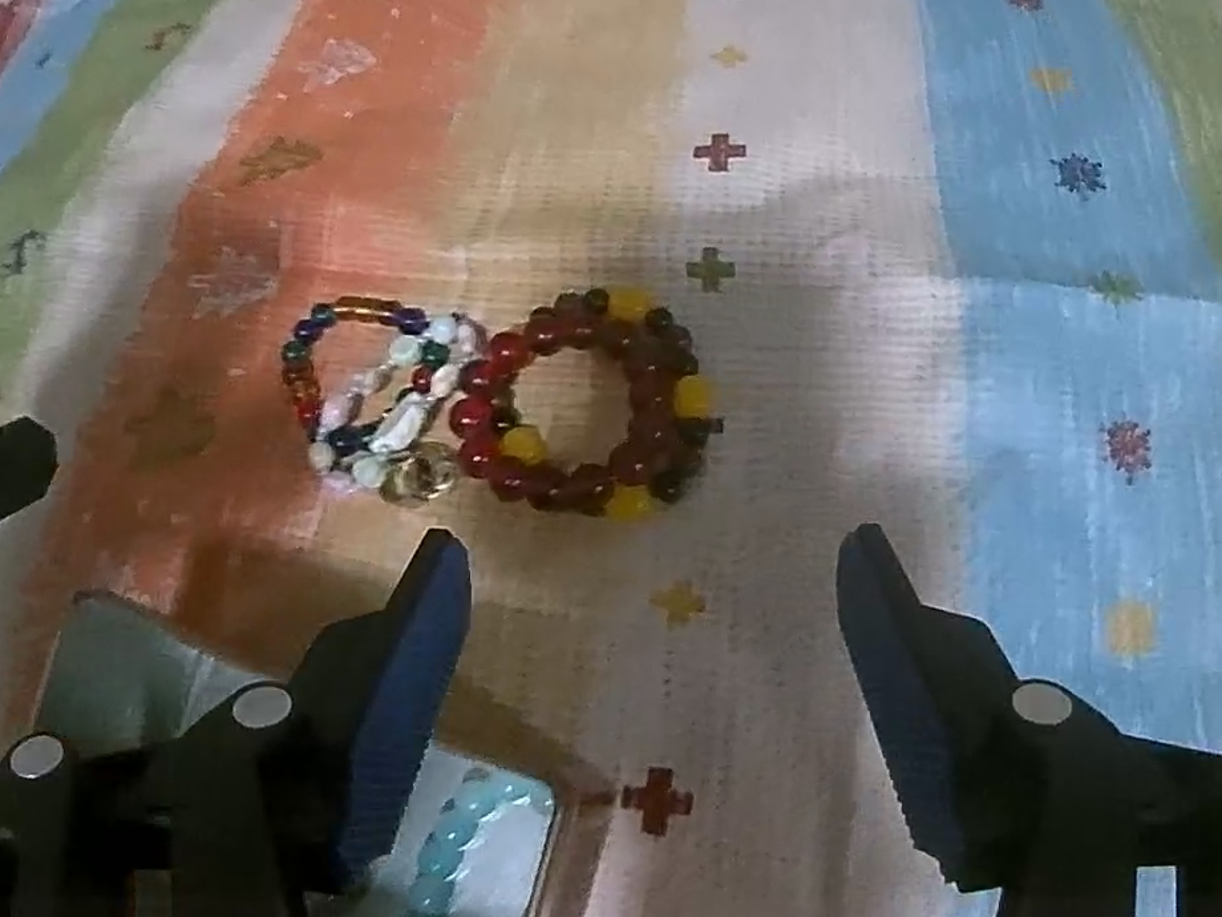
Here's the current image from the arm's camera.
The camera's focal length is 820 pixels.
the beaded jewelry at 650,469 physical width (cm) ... 8.3
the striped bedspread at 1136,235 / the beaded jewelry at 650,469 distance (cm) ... 20.1
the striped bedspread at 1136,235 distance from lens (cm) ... 27.1
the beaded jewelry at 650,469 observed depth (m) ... 0.246
